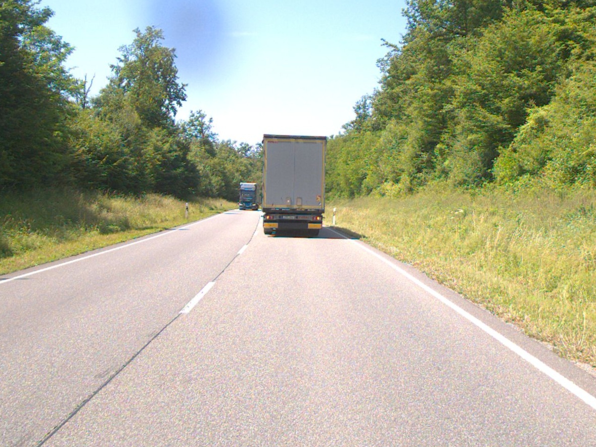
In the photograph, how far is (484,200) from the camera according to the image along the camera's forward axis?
38711 mm

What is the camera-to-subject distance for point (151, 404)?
6.23 meters

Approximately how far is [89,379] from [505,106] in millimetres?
35650

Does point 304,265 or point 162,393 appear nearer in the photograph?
point 162,393

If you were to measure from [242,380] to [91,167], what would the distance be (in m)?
48.1

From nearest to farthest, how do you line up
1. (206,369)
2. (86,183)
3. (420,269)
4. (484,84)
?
(206,369) → (420,269) → (484,84) → (86,183)

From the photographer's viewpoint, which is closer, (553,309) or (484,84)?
(553,309)

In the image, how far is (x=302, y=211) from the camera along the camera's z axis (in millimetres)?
32492

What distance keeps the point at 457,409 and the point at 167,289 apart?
883cm

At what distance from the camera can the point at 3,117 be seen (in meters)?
34.9

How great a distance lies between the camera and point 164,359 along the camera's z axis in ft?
26.0

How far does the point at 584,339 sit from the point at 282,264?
35.9 ft

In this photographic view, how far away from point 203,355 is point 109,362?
89 centimetres

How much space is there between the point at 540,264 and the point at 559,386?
967cm

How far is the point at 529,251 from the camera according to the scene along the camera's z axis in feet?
58.2

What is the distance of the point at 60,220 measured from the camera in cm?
3472

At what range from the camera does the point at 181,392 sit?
6.63 metres

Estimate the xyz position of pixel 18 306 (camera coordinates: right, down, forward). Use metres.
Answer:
(-4.04, 1.13, 12.07)

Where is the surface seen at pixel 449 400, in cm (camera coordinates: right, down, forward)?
(118, 131, 633)

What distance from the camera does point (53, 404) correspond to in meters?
6.26

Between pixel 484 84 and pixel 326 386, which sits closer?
pixel 326 386

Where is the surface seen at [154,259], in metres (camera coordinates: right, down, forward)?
(-3.60, 0.87, 20.83)

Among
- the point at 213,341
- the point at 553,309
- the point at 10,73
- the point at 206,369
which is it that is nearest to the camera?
the point at 206,369
